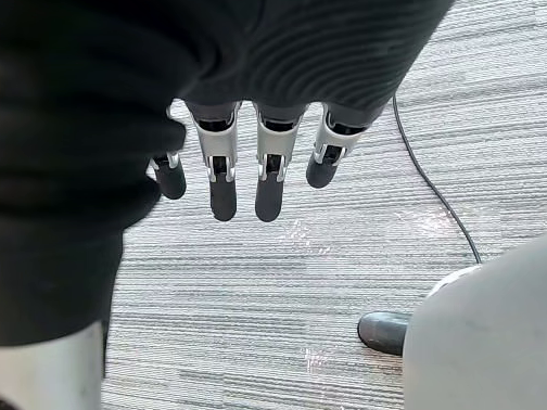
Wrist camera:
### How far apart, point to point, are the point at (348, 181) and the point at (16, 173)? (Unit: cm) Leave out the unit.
60.6

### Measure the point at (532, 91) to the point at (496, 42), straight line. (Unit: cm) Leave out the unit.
11.3

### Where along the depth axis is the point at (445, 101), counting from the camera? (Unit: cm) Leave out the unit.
64.1

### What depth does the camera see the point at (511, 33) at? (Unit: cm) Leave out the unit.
64.4

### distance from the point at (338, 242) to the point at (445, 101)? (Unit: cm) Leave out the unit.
32.4

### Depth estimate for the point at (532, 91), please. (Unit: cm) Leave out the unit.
61.0

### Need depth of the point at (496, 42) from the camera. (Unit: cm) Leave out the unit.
64.6

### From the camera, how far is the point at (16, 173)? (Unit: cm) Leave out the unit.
4.3

